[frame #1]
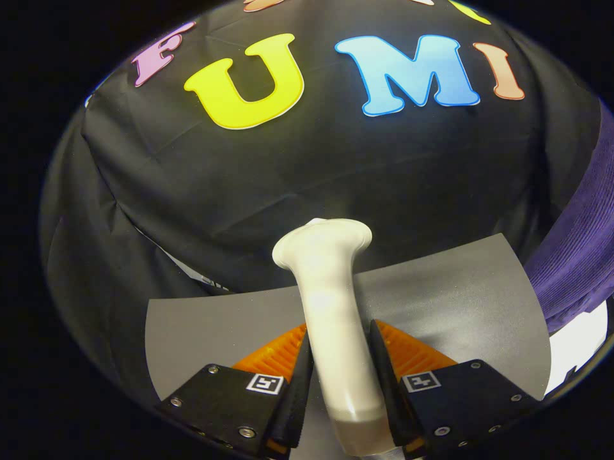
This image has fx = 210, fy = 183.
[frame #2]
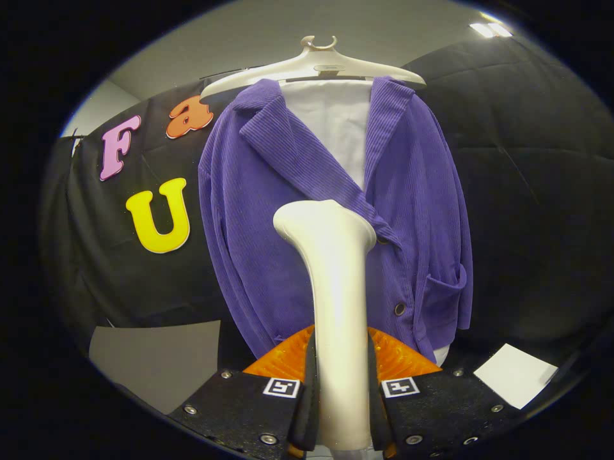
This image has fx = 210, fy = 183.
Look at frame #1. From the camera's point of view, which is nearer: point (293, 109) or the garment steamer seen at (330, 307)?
Of point (293, 109) and the garment steamer seen at (330, 307), nearest the camera position is the garment steamer seen at (330, 307).

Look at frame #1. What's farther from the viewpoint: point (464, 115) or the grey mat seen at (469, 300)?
Ranking point (464, 115) and the grey mat seen at (469, 300) by depth, the farther comes out as point (464, 115).

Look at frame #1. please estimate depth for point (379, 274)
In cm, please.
The range from the camera to point (379, 274) is 17.5 centimetres.

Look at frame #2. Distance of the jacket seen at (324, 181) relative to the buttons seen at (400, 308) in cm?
The segment joining the buttons seen at (400, 308) and the jacket seen at (324, 181) has a length of 22.0 centimetres.

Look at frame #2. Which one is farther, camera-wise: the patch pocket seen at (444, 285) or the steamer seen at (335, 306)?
Between the patch pocket seen at (444, 285) and the steamer seen at (335, 306), the more distant from the lens is the patch pocket.

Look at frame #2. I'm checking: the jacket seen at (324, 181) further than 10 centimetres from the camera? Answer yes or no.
yes

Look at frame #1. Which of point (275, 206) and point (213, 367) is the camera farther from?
In terms of distance to the camera, between point (275, 206) and point (213, 367) the larger belongs to point (275, 206).

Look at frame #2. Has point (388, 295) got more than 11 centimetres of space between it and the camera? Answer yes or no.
yes

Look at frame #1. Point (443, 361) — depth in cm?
The image puts point (443, 361) at a depth of 6.7 centimetres.

